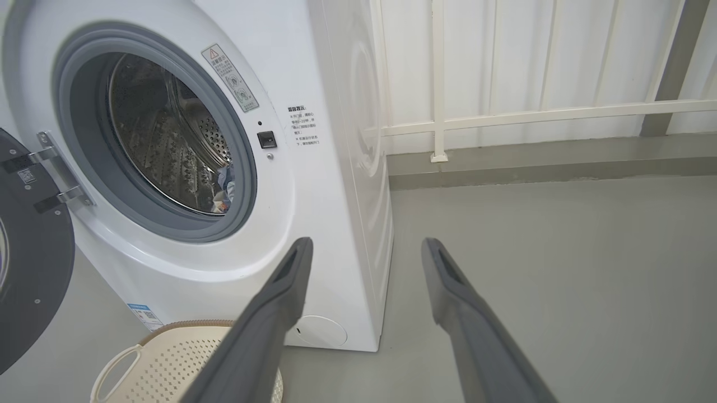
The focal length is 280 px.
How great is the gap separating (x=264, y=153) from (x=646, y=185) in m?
1.256

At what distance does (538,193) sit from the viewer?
3.231ft

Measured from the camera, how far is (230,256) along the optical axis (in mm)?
484

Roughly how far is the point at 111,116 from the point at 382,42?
0.825 m

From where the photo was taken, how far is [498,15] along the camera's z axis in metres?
0.911

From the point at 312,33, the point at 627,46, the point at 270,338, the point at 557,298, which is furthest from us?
the point at 627,46

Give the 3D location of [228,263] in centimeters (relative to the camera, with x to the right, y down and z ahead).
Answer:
(-22.9, 11.5, 49.2)

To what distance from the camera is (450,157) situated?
46.61 inches

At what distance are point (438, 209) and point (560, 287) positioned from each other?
1.465 feet

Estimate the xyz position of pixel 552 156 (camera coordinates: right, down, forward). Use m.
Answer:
(0.761, -0.166, 1.059)

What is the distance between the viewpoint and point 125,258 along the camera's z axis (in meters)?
0.515

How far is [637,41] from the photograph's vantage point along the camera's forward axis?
0.887 meters

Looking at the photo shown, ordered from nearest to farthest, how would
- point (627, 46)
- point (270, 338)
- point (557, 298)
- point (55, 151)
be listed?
point (270, 338) → point (55, 151) → point (557, 298) → point (627, 46)

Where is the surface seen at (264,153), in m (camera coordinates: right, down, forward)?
(-0.123, -0.061, 0.367)

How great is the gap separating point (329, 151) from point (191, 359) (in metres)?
0.537

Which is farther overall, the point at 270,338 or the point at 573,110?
the point at 573,110

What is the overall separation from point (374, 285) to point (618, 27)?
117.6 centimetres

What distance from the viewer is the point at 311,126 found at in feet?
1.040

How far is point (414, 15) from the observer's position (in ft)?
3.033

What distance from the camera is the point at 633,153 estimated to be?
989 millimetres

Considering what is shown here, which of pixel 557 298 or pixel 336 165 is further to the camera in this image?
pixel 557 298

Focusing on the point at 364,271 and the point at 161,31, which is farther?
the point at 364,271

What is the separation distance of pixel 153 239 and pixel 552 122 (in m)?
1.379
